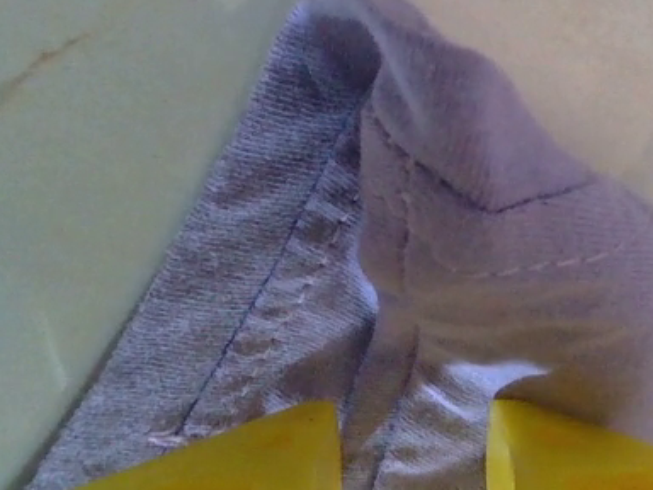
Where along the depth axis is the lavender shirt at (504, 237), counting from the camera?
1: 0.04m
2: 0.09m
3: 0.18m
4: 0.02m
2: 0.09m

How far would I have to move to get from the lavender shirt at (504, 237) to pixel (291, 448) in a straight line?
1: 0.04m
2: 0.11m
3: 0.02m
4: 0.06m
1: 0.04m

Please estimate how far pixel (281, 164) lies from pixel (465, 108). I need it in meters. Roughly is fine.
0.02m

Compute the depth of pixel (262, 356) in camera coordinates.
1: 0.09m
2: 0.18m
3: 0.13m
1: 0.09m

What's the as-the-crow-flies distance from pixel (262, 356) to pixel (424, 278)?
1: 0.02m
2: 0.04m
3: 0.01m
1: 0.02m

the depth at pixel (254, 206)?
1: 0.04m
2: 0.08m
3: 0.17m
4: 0.38m
2: 0.08m

Pixel (193, 135) is how far from the camera?
1: 0.13m
2: 0.07m
2: 0.07m

Pixel (281, 164): less than 0.042m from camera?
1: No
2: Yes
1: No

